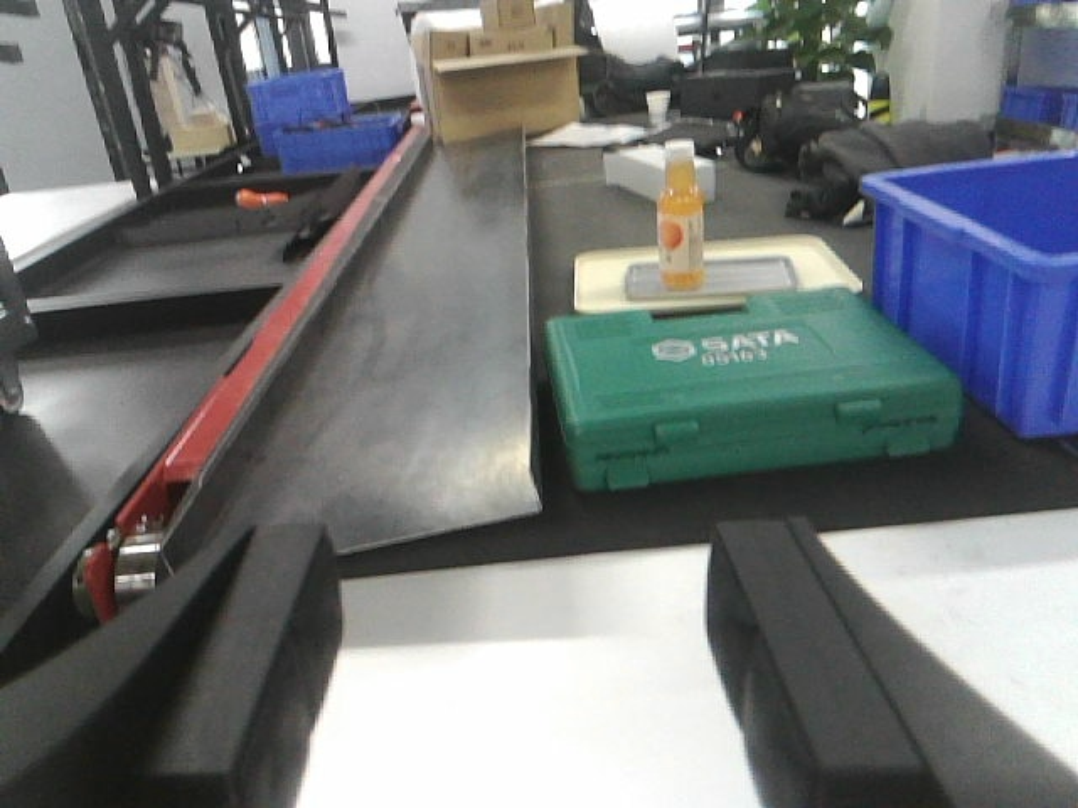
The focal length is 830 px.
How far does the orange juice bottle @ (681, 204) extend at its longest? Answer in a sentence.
Tip to tip, the orange juice bottle @ (681, 204) measures about 20.4 cm.

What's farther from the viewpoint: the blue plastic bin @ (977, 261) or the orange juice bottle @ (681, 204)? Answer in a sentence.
Seen from the camera, of the blue plastic bin @ (977, 261) and the orange juice bottle @ (681, 204) the further one is the orange juice bottle.

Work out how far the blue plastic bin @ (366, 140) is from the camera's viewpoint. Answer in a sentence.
The blue plastic bin @ (366, 140) sits 293.5 cm from the camera.

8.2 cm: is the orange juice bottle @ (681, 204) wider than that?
No

